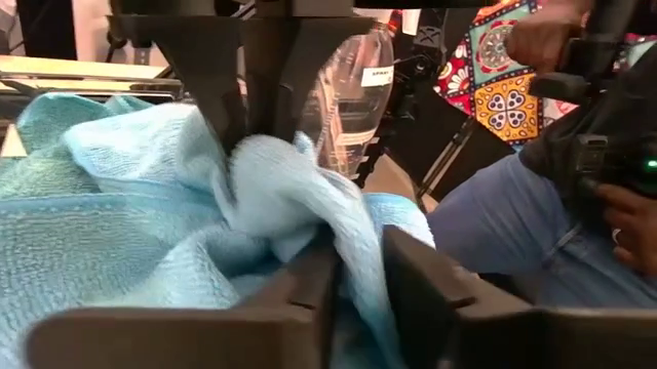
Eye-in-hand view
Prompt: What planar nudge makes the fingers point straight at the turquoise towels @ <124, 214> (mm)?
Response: left 93, up 0

